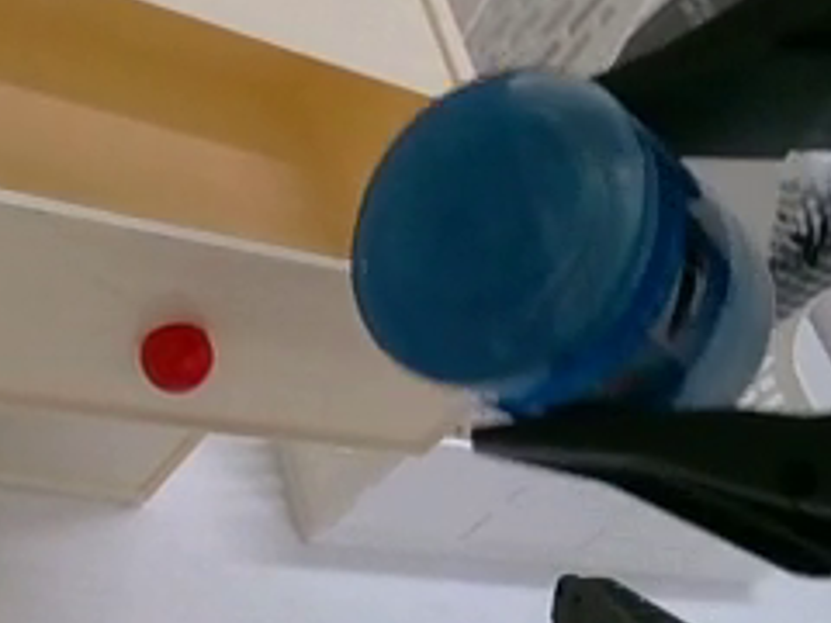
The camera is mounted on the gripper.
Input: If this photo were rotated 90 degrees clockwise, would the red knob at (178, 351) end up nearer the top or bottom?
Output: top
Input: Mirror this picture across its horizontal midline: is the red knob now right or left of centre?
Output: left
